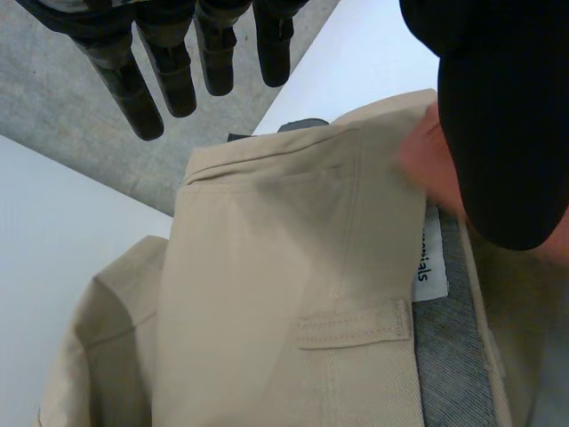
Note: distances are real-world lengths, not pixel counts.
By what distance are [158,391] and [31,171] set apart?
0.508 metres

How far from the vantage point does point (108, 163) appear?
0.633 metres

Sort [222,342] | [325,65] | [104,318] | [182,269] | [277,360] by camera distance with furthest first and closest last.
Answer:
[325,65]
[104,318]
[182,269]
[222,342]
[277,360]

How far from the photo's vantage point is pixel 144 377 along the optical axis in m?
0.250

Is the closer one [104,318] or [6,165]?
[104,318]

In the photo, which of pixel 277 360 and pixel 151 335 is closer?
pixel 277 360

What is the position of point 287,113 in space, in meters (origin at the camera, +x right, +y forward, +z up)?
(0.003, 0.548, 0.162)

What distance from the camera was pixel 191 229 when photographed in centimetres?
23.8

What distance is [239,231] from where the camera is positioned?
21.3 centimetres

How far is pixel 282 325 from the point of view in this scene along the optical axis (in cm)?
16.5

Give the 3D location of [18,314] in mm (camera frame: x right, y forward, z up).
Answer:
(-312, 404, -115)

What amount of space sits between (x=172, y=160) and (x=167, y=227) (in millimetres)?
126

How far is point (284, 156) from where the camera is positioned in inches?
8.83

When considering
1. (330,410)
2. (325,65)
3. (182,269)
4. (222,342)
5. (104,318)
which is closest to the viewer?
(330,410)

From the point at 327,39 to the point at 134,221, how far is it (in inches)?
17.60

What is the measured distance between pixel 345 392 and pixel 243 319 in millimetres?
74

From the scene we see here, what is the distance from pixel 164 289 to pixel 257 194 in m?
0.090

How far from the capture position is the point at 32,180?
540 millimetres

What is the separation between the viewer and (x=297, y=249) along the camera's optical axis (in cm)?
17.9

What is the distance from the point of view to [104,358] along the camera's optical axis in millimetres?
255

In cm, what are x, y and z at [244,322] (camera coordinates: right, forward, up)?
(-2.1, 18.2, -5.5)

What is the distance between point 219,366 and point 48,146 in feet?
1.947

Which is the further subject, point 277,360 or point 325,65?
point 325,65
